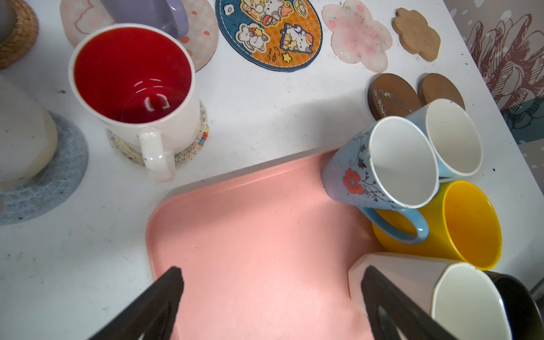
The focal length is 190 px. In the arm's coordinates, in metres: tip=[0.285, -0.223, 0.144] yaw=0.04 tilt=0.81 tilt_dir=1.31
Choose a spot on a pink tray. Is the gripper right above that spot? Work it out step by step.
Pink tray: pixel (263, 243)
Going straight down, the gripper lands at: (237, 248)
Offset right in the image ≈ 0.031 m
Offset up in the image ≈ 0.004 m
Image right, in the arm's axes = (cos(yaw), sin(yaw)) = (cos(0.04), sin(0.04)) = (0.999, 0.040)
Image up, in the arm's axes = (-sin(yaw), cos(yaw)) = (-0.040, 0.999)
Move = offset right × image right + offset up × image up = 0.031 × (0.999, 0.040) + 0.004 × (-0.040, 0.999) = (0.031, 0.005) m
Goal = tip + move = (0.285, -0.223) + (0.031, 0.005) = (0.316, -0.218) m
Length of the move = √(0.031² + 0.005²) = 0.031 m
Lined up (within 0.02 m)? 0.031 ≥ 0.02, so no
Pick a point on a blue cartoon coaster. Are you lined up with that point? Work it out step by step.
Blue cartoon coaster: pixel (272, 31)
Going straight down, the gripper lands at: (237, 248)
Offset right in the image ≈ 0.043 m
Offset up in the image ≈ 0.302 m
Image right, in the arm's axes = (cos(yaw), sin(yaw)) = (cos(0.04), sin(0.04)) = (0.999, 0.040)
Image up, in the arm's axes = (-sin(yaw), cos(yaw)) = (-0.040, 0.999)
Move = offset right × image right + offset up × image up = 0.043 × (0.999, 0.040) + 0.302 × (-0.040, 0.999) = (0.031, 0.303) m
Goal = tip + move = (0.285, -0.223) + (0.031, 0.303) = (0.316, 0.080) m
Length of the move = √(0.031² + 0.303²) = 0.305 m
Lined up (within 0.02 m)? 0.305 ≥ 0.02, so no
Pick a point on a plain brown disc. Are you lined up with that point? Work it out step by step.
Plain brown disc: pixel (393, 99)
Going straight down, the gripper lands at: (237, 248)
Offset right in the image ≈ 0.260 m
Offset up in the image ≈ 0.219 m
Image right, in the arm's axes = (cos(yaw), sin(yaw)) = (cos(0.04), sin(0.04)) = (0.999, 0.040)
Image up, in the arm's axes = (-sin(yaw), cos(yaw)) = (-0.040, 0.999)
Move = offset right × image right + offset up × image up = 0.260 × (0.999, 0.040) + 0.219 × (-0.040, 0.999) = (0.251, 0.229) m
Goal = tip + move = (0.285, -0.223) + (0.251, 0.229) = (0.536, 0.006) m
Length of the move = √(0.251² + 0.229²) = 0.340 m
Lined up (within 0.02 m)? 0.340 ≥ 0.02, so no
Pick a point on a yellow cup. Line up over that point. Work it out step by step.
Yellow cup: pixel (465, 237)
Going straight down, the gripper lands at: (237, 248)
Offset right in the image ≈ 0.242 m
Offset up in the image ≈ 0.008 m
Image right, in the arm's axes = (cos(yaw), sin(yaw)) = (cos(0.04), sin(0.04)) = (0.999, 0.040)
Image up, in the arm's axes = (-sin(yaw), cos(yaw)) = (-0.040, 0.999)
Move = offset right × image right + offset up × image up = 0.242 × (0.999, 0.040) + 0.008 × (-0.040, 0.999) = (0.241, 0.018) m
Goal = tip + move = (0.285, -0.223) + (0.241, 0.018) = (0.526, -0.205) m
Length of the move = √(0.241² + 0.018²) = 0.242 m
Already lined up (within 0.02 m)? 0.242 ≥ 0.02, so no
